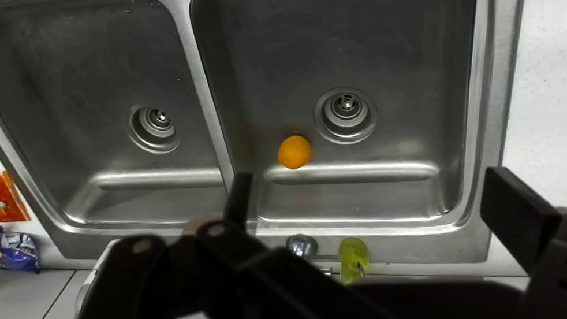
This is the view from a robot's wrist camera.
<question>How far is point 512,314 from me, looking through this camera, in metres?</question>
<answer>0.08</answer>
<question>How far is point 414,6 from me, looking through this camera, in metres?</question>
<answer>0.60</answer>
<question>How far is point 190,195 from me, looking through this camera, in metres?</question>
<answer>0.82</answer>
